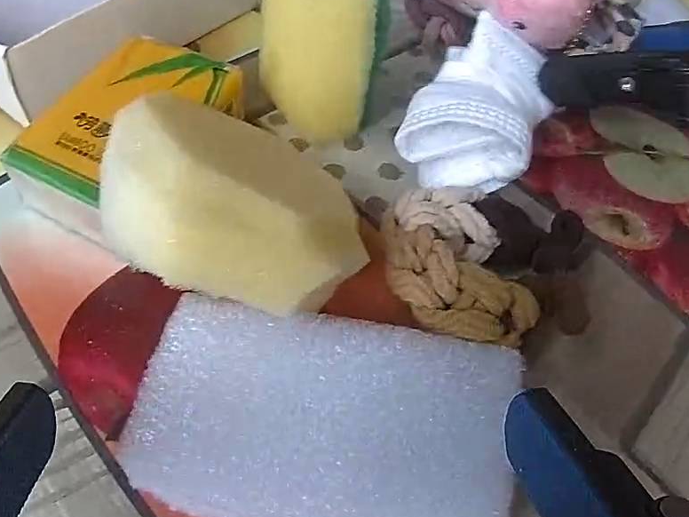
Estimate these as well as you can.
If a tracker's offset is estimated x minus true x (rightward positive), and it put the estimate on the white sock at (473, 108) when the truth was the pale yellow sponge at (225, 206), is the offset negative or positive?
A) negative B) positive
B) positive

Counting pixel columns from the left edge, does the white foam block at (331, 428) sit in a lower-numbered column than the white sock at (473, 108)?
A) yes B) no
A) yes

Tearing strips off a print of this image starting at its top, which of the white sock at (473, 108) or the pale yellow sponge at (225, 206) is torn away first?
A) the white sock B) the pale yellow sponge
A) the white sock

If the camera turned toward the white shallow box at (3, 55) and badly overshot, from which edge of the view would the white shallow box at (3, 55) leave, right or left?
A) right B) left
A) right

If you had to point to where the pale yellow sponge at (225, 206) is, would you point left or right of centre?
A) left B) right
A) left

